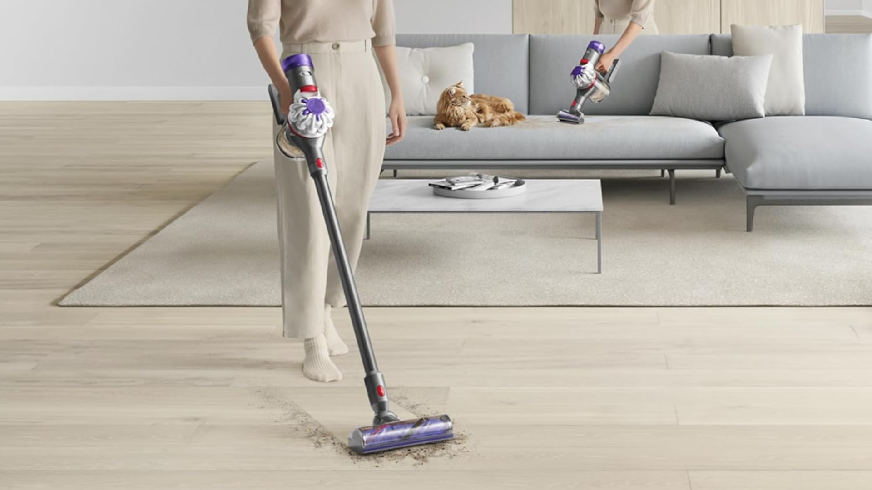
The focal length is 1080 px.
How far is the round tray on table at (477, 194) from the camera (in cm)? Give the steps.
Endpoints: (433, 193), (526, 187)
True size ≈ 33.9 cm
Apparent size = √((526 - 433)² + (193 - 187)²) = 93 px
Distance = focal length × true size / apparent size = 1080 × 33.9 / 93 = 393.7 cm
